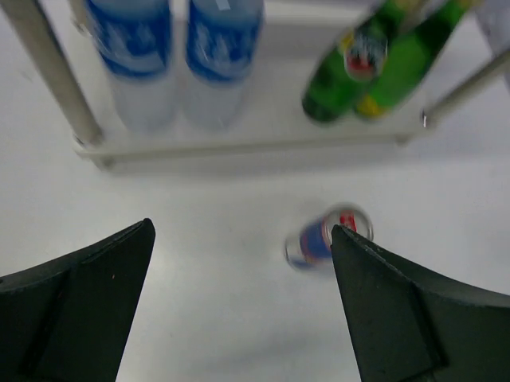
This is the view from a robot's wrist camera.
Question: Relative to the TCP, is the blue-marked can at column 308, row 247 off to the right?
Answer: yes

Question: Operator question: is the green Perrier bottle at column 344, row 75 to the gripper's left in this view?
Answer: no

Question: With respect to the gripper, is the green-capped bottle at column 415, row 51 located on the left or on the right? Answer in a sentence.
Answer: To center on the green-capped bottle at column 415, row 51, the arm must translate right.

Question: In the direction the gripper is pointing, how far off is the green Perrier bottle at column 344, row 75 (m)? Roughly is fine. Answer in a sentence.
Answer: Along the tool axis, the green Perrier bottle at column 344, row 75 sits beyond the tool tip by 0.23 m.

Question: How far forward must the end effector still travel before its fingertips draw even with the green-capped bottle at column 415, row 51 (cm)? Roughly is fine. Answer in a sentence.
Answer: The fingertips would draw even with the green-capped bottle at column 415, row 51 after a forward move of 25 cm.

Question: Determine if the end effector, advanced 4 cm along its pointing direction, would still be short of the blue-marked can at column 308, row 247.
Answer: yes

